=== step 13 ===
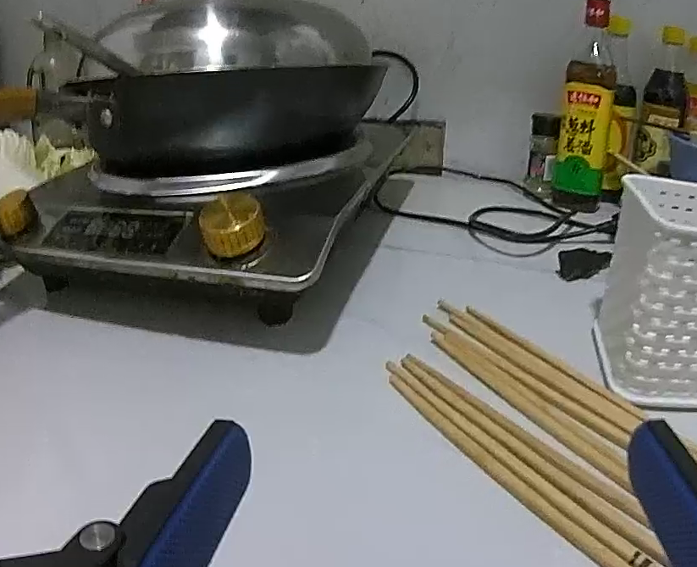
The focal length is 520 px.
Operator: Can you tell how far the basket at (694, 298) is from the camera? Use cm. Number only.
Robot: 22.9
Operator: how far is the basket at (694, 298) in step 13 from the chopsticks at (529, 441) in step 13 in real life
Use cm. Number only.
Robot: 11.7
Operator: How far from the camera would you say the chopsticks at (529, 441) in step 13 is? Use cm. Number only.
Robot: 24.9
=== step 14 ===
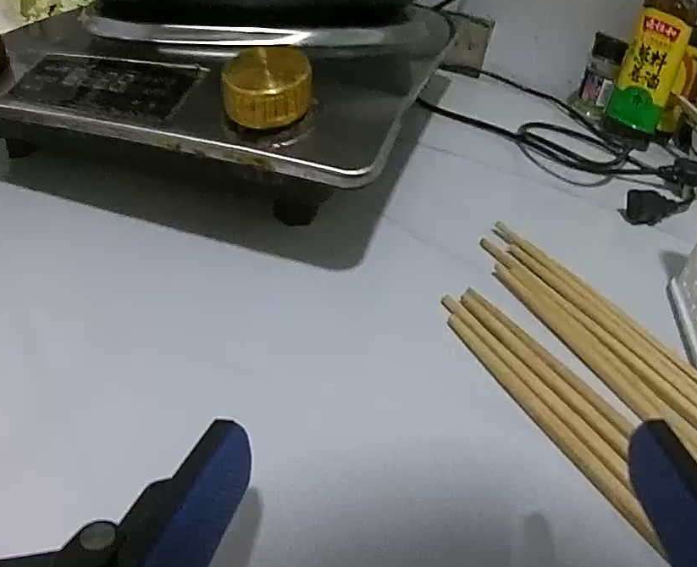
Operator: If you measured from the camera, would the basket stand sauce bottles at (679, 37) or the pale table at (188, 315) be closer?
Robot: pale table
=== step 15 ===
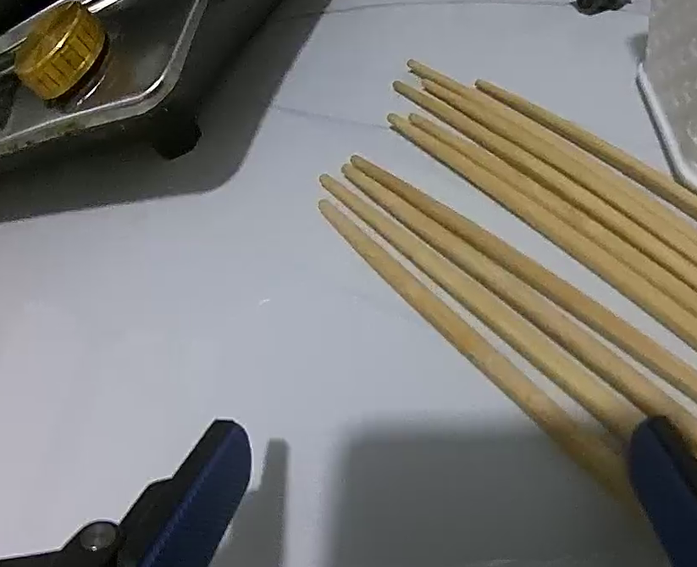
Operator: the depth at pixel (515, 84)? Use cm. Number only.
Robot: 22.2
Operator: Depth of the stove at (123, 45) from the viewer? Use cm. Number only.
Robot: 18.3
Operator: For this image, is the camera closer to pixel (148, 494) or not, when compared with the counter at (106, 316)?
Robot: yes
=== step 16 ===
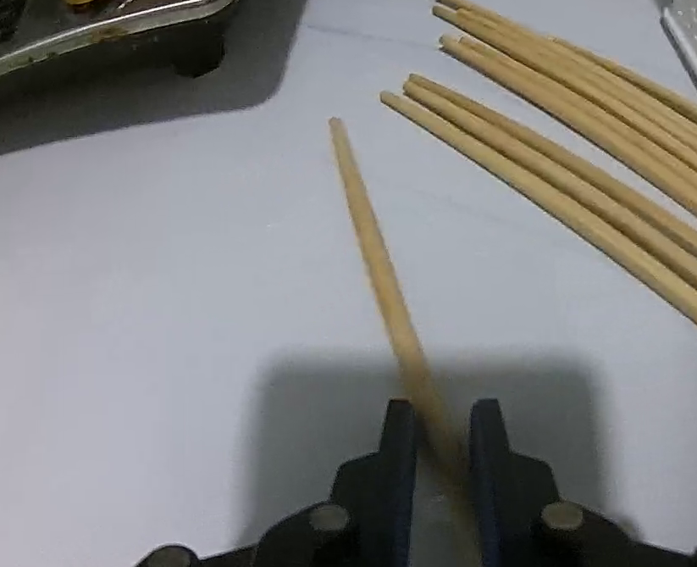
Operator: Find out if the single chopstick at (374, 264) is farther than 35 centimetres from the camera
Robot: no
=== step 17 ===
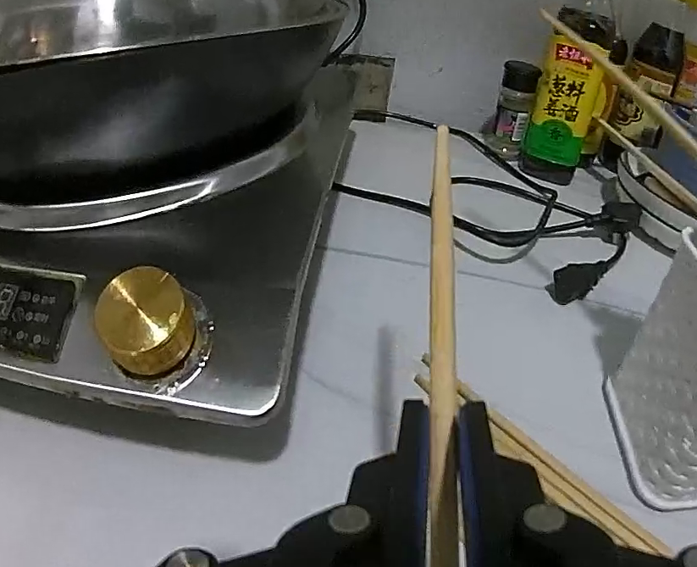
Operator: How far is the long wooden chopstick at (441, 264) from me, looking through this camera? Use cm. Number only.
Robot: 15.7
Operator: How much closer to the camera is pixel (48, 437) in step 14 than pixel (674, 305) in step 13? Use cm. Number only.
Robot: 7.1
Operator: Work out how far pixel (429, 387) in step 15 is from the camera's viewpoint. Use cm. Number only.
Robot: 14.1
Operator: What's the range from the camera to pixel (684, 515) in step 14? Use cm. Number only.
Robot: 7.2
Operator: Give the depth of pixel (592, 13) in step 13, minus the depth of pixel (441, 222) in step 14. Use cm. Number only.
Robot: 18.1
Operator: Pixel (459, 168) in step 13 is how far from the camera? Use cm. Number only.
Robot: 72.0
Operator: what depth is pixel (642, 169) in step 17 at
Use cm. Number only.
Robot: 45.6
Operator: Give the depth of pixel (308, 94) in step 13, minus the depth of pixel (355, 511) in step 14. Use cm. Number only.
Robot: 21.5
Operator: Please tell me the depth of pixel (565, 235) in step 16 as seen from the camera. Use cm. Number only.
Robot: 15.0
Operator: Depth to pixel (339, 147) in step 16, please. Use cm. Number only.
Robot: 18.4
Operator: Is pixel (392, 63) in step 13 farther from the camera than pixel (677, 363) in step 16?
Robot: yes
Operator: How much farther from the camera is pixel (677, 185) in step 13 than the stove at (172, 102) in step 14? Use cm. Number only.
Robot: 5.9
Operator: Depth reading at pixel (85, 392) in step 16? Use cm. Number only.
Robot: 15.1
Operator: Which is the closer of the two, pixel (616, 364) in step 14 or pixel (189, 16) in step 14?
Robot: pixel (616, 364) in step 14
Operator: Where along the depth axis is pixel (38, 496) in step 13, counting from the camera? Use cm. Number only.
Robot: 22.2
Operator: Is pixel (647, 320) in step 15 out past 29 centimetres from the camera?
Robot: no
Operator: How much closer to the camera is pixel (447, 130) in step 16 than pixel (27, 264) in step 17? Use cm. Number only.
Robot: 5.3
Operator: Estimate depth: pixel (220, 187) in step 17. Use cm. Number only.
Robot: 27.7
